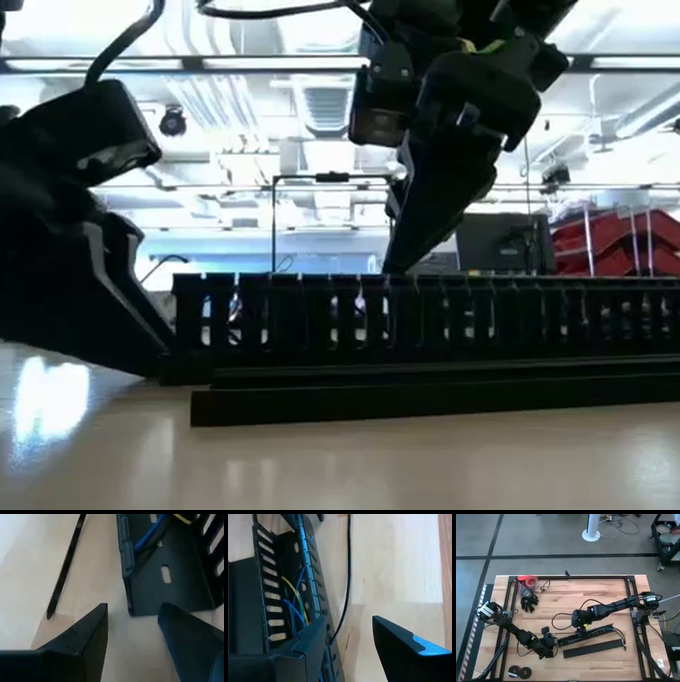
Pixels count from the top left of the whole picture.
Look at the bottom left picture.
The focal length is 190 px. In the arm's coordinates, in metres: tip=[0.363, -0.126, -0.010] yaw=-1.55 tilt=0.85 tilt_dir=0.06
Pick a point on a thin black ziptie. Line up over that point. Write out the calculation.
Thin black ziptie: pixel (73, 540)
Spot straight below the gripper: (136, 611)
Gap right in the picture: about -0.043 m
Gap up in the picture: about 0.053 m
Picture right, in the arm's axes = (cos(yaw), sin(yaw)) = (cos(-1.55), sin(-1.55)) = (0.021, -1.000)
Picture up, in the arm's axes = (-sin(yaw), cos(yaw)) = (1.000, 0.021)
Move = gap right * picture right + gap up * picture up = -0.043 * (0.021, -1.000) + 0.053 * (1.000, 0.021) = (0.052, 0.044) m
New position = tip + move = (0.363, -0.126) + (0.052, 0.044) = (0.415, -0.082) m
Length of the move = sqrt(0.052^2 + 0.044^2) = 0.068 m
Lined up before moving (within 0.02 m)? 0.068 >= 0.02, so no
